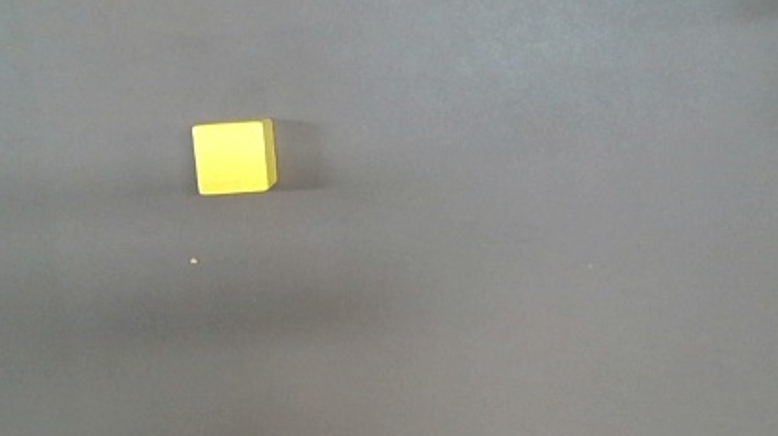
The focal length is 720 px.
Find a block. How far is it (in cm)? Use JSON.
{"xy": [236, 151], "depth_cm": 49.4}
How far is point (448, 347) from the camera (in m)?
0.58
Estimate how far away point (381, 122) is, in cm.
55.1
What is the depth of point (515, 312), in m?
0.58
